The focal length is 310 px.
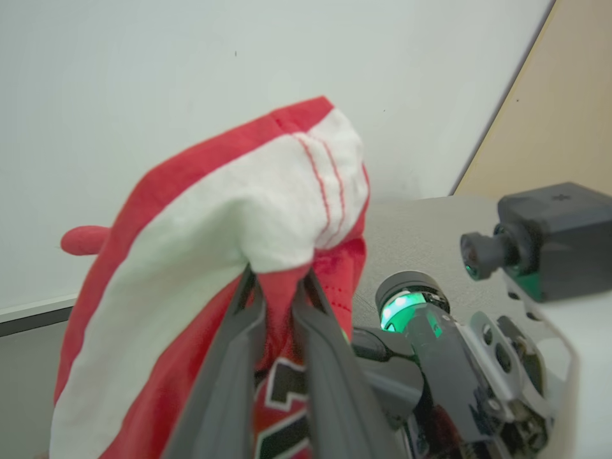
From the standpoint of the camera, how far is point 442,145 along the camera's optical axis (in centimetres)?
143.7

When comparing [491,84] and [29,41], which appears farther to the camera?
[491,84]

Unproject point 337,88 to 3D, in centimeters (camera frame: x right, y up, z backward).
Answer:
(8.2, 37.6, -85.9)

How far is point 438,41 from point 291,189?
3.946 ft

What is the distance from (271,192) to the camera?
0.085 metres

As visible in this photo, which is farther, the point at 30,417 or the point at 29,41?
the point at 30,417

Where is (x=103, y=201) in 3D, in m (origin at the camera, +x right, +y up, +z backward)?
(-0.404, 0.057, -0.581)

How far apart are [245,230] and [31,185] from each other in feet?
2.006

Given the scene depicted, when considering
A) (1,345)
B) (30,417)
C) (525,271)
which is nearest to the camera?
(525,271)

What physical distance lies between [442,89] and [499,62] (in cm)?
41.2

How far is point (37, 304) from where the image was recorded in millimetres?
580

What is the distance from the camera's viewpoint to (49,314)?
0.603 metres

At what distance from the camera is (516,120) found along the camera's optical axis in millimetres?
1259

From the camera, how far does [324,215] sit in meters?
0.091

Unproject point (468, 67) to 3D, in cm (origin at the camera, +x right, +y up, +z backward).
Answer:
(61.5, 61.4, -125.7)

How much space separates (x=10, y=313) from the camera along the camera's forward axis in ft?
1.798

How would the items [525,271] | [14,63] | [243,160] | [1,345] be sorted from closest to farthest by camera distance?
[243,160]
[525,271]
[14,63]
[1,345]

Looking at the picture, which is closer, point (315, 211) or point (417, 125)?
point (315, 211)

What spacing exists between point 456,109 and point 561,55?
0.356m

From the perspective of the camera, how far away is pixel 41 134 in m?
0.461

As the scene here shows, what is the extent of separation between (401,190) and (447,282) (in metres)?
0.868

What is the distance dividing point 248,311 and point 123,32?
598 millimetres

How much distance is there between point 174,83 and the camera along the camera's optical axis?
573 mm
